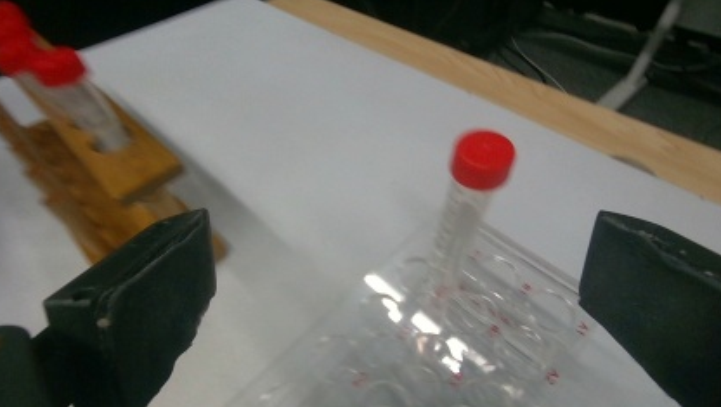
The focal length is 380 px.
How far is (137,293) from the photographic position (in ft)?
0.197

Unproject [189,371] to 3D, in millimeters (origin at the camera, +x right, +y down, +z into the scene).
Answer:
(-93, 92, 205)

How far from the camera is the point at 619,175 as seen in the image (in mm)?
291

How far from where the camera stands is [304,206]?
0.281 metres

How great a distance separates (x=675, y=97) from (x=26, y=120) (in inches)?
72.33

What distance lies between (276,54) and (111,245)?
0.285m

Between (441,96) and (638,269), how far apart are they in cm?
32.0

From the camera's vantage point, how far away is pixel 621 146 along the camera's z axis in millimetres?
342

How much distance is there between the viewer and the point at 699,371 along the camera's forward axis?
2.43 inches

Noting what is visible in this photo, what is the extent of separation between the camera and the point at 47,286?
24.2 centimetres

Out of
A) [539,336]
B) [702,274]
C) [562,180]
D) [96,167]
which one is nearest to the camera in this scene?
[702,274]

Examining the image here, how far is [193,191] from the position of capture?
29.5 cm

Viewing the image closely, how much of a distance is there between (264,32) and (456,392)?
17.82 inches

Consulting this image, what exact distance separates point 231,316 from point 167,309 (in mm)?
171

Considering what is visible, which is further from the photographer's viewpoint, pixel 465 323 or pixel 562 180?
pixel 562 180

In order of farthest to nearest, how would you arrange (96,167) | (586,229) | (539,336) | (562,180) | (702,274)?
(562,180) > (586,229) > (539,336) > (96,167) > (702,274)

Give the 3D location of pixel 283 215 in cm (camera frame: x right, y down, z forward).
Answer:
(-5.6, 0.9, 27.5)

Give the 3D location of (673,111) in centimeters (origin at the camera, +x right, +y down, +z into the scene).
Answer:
(111.6, -32.8, 133.9)

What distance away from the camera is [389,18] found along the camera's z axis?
1.518 metres

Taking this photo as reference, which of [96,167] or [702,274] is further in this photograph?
[96,167]

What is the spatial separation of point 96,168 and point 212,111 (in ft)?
0.623

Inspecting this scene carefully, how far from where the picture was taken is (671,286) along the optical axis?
0.214 ft

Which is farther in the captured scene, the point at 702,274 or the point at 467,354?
the point at 467,354
